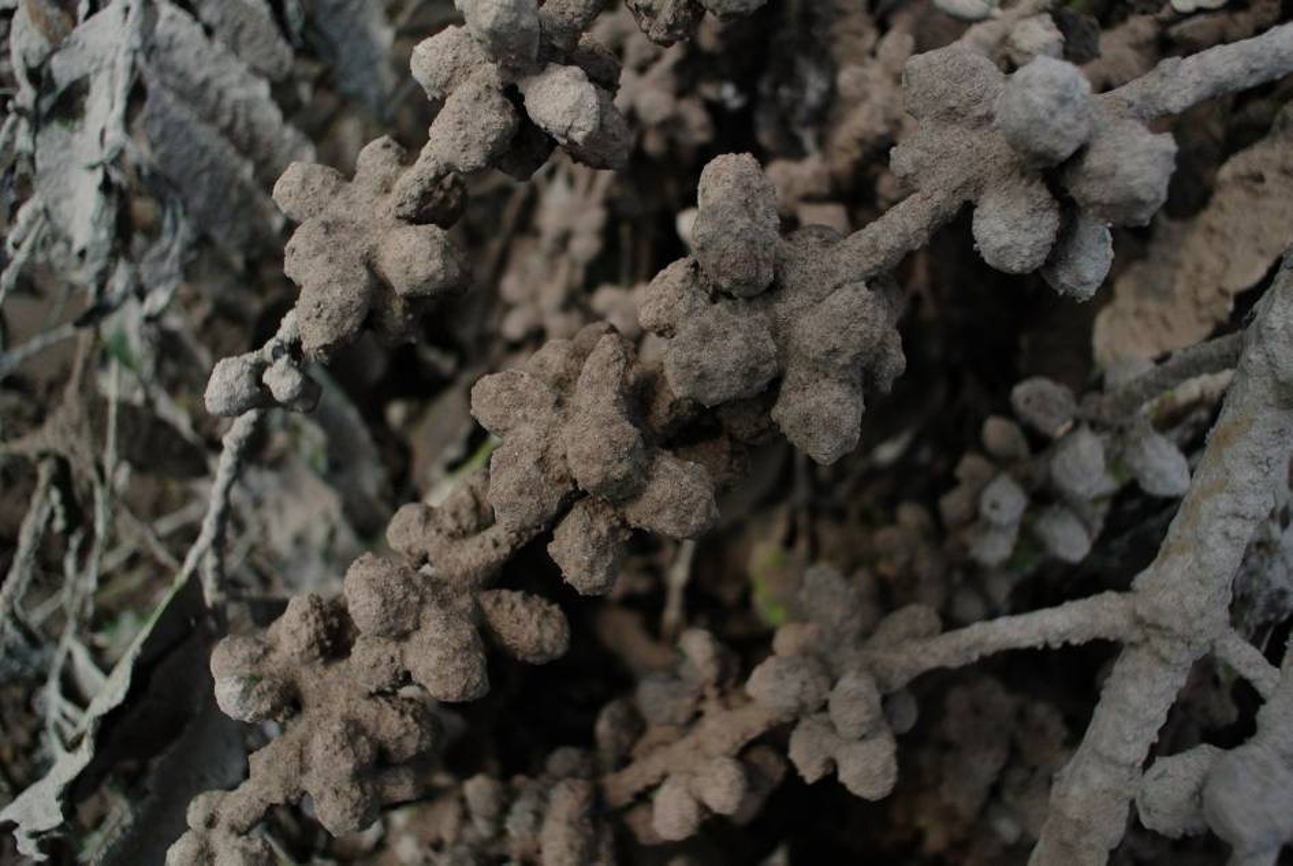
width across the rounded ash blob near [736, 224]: 0.010 m
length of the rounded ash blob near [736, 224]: 0.017 m
